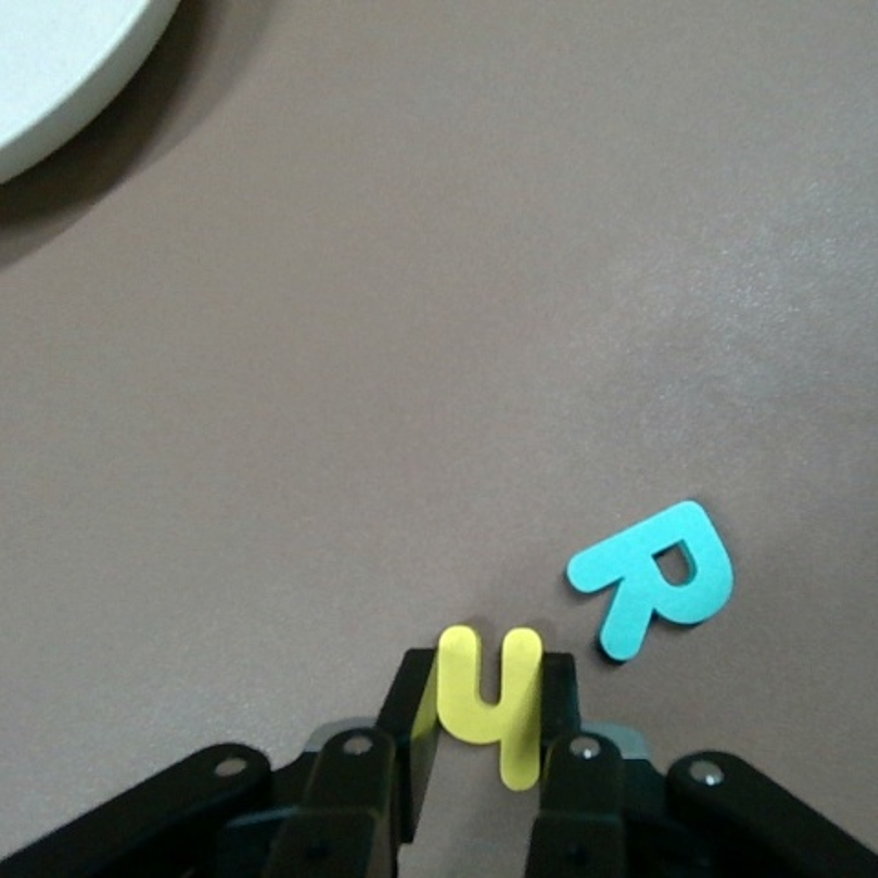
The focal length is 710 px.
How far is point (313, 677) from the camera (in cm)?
16.3
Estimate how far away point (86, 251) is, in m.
0.187
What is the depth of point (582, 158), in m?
0.186
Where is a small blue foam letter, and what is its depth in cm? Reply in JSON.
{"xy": [622, 562], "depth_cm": 16.0}
